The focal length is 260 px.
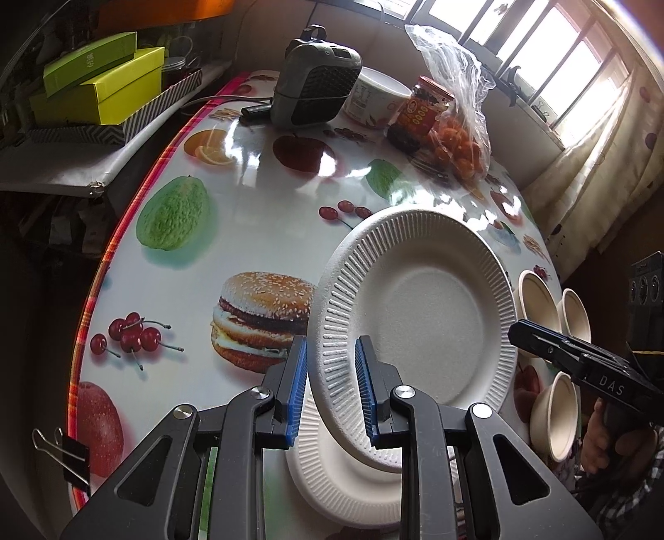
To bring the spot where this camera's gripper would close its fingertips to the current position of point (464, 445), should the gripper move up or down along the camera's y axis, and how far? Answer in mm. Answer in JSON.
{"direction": "down", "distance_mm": 20}

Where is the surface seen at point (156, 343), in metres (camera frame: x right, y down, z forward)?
(-0.131, 0.048, 0.155)

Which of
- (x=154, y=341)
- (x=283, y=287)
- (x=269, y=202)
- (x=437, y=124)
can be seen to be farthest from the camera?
(x=437, y=124)

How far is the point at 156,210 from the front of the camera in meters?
0.197

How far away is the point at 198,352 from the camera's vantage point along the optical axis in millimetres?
164

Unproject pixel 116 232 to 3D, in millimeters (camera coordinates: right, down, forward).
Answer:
(-203, -44, 177)

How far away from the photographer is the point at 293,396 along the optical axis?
8.0 cm

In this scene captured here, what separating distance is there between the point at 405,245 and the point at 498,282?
91mm

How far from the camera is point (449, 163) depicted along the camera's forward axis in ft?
1.307

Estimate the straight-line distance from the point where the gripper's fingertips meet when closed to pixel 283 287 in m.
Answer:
0.092

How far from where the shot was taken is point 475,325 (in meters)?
0.167

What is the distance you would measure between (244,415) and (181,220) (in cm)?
20.0

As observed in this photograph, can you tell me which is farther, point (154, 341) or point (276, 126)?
point (276, 126)

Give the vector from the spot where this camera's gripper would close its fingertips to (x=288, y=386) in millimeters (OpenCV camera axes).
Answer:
(-15, 3, -47)

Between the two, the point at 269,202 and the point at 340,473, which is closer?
the point at 340,473

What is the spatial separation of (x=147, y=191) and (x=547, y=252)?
717 millimetres

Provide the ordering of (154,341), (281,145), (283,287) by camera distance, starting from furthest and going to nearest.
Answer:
(281,145)
(283,287)
(154,341)

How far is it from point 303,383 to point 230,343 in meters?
0.102

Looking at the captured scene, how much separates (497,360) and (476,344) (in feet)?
0.085

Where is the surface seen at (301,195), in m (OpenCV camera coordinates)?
(-0.031, -0.088, 0.261)

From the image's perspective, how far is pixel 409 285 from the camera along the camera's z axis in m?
0.155

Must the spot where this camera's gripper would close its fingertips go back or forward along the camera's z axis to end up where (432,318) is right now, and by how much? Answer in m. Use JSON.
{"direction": "forward", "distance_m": 0.024}

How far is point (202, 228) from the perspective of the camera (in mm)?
208

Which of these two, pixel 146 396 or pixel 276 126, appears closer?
pixel 146 396

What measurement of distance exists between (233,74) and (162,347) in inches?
24.57

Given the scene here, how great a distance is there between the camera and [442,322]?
0.157 m

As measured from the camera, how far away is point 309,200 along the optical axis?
261 mm
